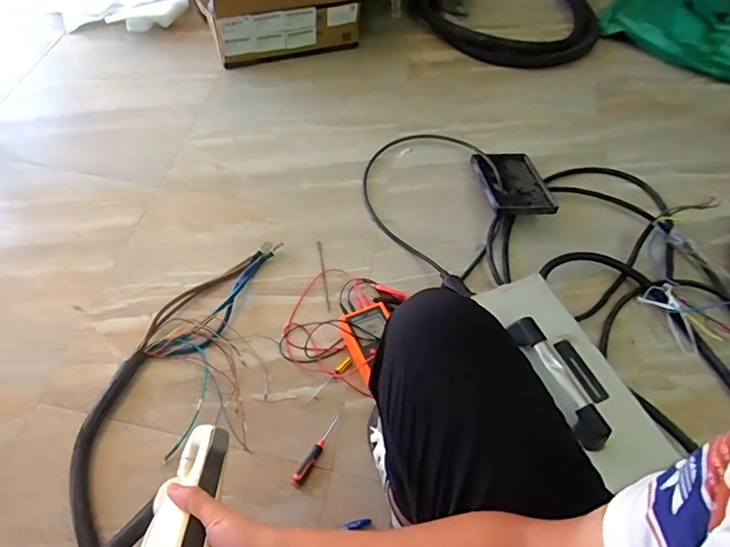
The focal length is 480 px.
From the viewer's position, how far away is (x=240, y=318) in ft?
3.454

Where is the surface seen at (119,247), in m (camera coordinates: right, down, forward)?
(-0.612, -0.064, 1.145)

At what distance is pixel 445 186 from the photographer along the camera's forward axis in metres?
1.384

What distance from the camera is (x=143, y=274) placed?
3.684 ft

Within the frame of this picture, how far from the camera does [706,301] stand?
1.218m

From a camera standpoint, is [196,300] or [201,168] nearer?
[196,300]

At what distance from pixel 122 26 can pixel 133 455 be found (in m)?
1.516

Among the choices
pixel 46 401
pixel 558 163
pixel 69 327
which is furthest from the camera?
pixel 558 163

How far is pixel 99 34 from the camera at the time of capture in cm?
163.9

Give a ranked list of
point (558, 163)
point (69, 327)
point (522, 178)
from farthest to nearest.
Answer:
point (558, 163) > point (522, 178) > point (69, 327)

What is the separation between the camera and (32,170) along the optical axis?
1346 mm

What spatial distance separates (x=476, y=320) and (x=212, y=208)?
878 millimetres

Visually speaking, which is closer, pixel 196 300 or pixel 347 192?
pixel 196 300

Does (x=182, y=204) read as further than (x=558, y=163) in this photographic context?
No

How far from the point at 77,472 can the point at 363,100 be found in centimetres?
134.8

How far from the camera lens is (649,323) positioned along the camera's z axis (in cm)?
118.7

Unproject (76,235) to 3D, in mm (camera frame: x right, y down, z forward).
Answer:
(-753, -99, 1187)

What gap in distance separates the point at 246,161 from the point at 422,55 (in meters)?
0.782

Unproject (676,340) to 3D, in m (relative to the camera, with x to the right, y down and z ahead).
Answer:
(0.699, 0.151, 1.147)

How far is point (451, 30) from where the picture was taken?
5.824 ft

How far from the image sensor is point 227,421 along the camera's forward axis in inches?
36.80

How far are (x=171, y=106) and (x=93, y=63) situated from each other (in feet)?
1.257

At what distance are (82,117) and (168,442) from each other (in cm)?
111.1
